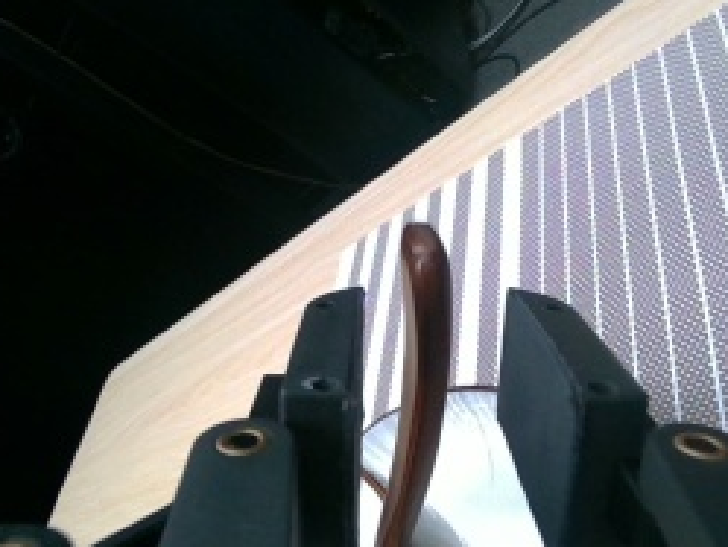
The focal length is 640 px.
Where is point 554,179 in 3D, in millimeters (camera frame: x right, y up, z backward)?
(88, 43, -293)

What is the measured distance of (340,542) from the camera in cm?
7.7

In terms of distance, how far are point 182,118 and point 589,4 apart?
40.16 inches

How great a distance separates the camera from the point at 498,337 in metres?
0.270

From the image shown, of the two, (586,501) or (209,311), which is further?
(209,311)

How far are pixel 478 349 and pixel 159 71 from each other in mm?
1402

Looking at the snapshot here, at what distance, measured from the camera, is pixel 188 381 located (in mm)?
548

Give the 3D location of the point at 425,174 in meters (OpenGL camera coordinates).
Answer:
(0.038, 0.061, -0.393)

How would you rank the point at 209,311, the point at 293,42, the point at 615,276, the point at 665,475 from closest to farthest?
the point at 665,475, the point at 615,276, the point at 209,311, the point at 293,42

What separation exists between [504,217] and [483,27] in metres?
1.789

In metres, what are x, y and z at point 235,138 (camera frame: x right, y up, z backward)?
(-0.320, 0.335, -1.600)

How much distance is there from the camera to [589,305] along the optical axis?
0.786 ft

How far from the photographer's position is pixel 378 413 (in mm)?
310

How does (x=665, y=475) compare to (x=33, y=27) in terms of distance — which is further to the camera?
(x=33, y=27)

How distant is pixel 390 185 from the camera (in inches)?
16.69

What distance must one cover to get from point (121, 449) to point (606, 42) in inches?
21.40

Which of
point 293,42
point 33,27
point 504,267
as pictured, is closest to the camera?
point 504,267

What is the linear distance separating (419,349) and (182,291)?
1.567 m

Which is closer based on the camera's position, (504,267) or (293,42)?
(504,267)

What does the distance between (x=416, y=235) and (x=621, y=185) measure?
19.5 centimetres

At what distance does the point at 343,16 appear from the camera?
1625 millimetres

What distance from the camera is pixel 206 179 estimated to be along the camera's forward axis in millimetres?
1579

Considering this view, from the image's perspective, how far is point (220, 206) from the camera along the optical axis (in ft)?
5.482
